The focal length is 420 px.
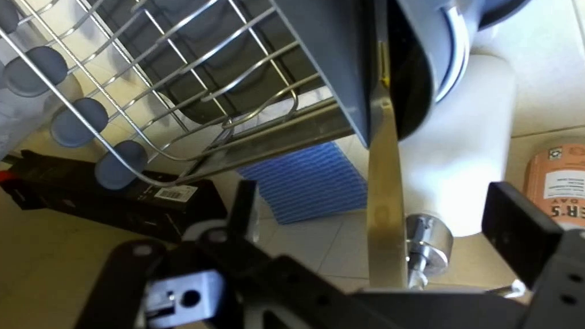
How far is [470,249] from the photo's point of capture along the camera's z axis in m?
0.38

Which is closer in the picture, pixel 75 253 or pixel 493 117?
pixel 493 117

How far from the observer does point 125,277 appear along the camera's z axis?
0.10 metres

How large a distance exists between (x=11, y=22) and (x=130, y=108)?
0.462 feet

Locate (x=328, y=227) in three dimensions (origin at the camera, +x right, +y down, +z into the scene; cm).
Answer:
(4.3, 7.8, 51.9)

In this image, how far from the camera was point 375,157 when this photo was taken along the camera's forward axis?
0.19m

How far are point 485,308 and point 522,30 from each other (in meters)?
0.26

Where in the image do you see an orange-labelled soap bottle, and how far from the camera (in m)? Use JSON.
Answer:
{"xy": [579, 188], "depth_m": 0.283}

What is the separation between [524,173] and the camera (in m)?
0.36

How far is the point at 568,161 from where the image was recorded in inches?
12.02

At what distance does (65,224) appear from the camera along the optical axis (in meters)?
1.03

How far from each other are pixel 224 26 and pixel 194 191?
0.30 meters

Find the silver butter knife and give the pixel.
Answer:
(384, 199)

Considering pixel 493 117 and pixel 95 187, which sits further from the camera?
pixel 95 187

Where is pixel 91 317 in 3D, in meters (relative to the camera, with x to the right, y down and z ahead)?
(-0.041, 0.031, 0.086)

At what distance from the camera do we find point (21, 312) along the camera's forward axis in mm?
841

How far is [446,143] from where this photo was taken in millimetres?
248

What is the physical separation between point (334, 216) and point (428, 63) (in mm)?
376

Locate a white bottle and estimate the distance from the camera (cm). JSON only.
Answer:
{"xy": [459, 142], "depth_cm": 24.7}
